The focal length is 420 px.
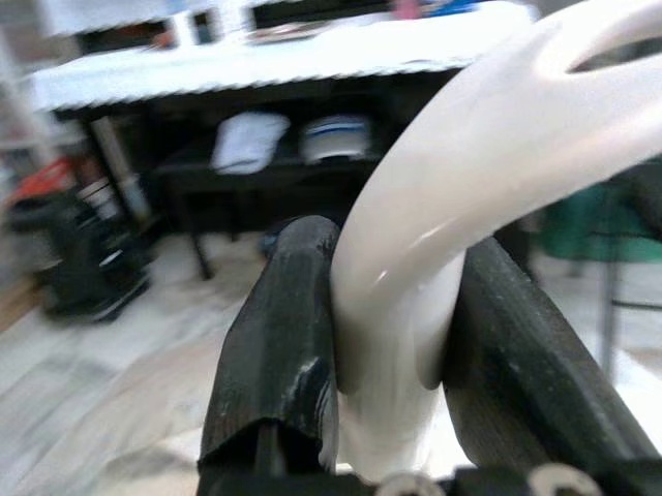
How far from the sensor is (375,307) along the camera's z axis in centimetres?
6.5

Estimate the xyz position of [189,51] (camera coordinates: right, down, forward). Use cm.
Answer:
(-39.8, -52.8, 116.6)

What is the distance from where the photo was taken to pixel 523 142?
83mm

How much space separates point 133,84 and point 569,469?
136.6 cm

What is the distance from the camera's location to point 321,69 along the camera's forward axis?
107.3cm

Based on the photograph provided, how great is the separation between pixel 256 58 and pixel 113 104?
47.5 centimetres

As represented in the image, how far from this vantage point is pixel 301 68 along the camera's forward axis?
108.1 centimetres

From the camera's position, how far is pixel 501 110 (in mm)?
89

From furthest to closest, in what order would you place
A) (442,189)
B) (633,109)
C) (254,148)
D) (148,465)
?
(254,148) → (148,465) → (442,189) → (633,109)

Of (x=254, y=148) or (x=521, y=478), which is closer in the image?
(x=521, y=478)

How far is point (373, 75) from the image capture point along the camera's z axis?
1.056 m

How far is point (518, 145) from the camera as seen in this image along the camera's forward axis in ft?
0.273

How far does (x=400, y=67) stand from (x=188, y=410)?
3.210ft

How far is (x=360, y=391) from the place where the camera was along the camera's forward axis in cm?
7.4

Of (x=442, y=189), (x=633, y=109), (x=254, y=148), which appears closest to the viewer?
(x=633, y=109)

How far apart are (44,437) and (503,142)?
49.15 inches

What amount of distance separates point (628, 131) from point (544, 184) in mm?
16

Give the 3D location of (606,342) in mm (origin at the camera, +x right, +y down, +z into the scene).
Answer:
(592, 221, 907)

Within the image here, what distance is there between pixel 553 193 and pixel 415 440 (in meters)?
0.057

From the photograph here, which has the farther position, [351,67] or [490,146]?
[351,67]

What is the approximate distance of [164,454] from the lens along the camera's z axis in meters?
0.918

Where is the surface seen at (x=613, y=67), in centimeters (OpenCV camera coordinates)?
(5.1, -3.1, 7.6)
